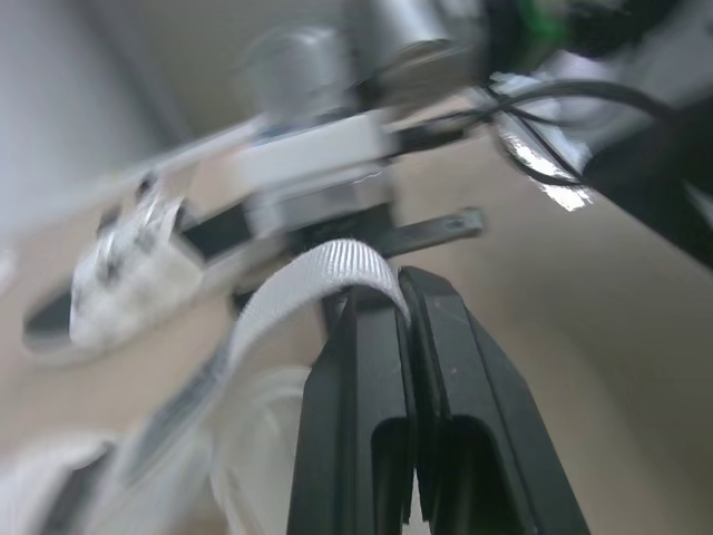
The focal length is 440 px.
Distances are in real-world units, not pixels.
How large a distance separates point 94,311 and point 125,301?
0.075ft

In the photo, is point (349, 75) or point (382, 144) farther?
point (349, 75)

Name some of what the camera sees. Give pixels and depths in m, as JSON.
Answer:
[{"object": "white woven strap", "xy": [331, 268], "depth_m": 0.081}]

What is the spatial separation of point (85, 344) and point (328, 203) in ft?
0.833

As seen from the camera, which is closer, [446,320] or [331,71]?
[446,320]

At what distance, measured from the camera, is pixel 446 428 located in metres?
0.060

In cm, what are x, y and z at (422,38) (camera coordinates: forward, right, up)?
(21.0, 3.1, 11.1)

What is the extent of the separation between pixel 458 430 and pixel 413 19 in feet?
0.692

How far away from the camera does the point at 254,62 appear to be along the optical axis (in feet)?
0.701

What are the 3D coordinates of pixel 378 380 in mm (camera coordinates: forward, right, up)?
(62, 3, -16)

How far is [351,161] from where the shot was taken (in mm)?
155

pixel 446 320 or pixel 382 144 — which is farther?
pixel 382 144

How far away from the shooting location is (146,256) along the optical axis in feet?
1.032

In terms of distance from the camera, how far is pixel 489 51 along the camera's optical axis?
24.8 centimetres

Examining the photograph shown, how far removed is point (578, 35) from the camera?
0.256 meters

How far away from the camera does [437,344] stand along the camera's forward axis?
0.067 m

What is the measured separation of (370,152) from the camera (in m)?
0.155

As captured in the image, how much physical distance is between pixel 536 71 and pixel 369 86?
11.1cm
